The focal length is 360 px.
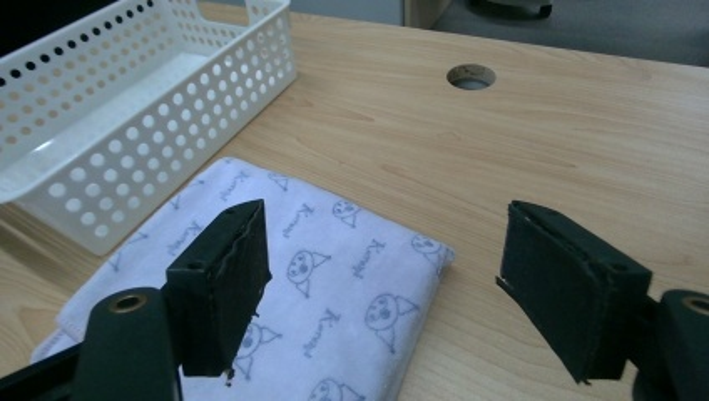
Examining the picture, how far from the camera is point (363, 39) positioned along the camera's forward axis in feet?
1.491

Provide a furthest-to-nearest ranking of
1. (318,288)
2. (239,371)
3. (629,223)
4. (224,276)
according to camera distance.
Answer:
(629,223), (318,288), (239,371), (224,276)

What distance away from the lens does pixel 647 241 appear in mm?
236

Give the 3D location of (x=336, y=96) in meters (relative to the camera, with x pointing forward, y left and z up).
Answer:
(0.380, 0.018, 0.109)

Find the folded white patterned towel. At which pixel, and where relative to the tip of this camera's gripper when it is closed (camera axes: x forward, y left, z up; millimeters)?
[301,276], offset (105, 40, -39)

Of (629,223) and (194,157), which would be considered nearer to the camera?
(629,223)

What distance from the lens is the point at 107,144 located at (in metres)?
0.247

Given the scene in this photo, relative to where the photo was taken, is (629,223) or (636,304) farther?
(629,223)

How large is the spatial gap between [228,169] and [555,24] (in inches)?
68.31

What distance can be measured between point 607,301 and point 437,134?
0.274 m

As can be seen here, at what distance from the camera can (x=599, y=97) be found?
0.334 m

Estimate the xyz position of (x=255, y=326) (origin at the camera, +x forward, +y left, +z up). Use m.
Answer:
(0.201, 0.055, -0.070)

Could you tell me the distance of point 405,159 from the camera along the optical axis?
0.308 m

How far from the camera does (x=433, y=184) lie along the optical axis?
0.288 metres

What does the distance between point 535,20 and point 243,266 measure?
1.873 meters

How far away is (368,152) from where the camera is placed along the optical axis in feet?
1.045

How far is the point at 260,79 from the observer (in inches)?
13.94

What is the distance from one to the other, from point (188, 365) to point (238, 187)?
0.667 ft
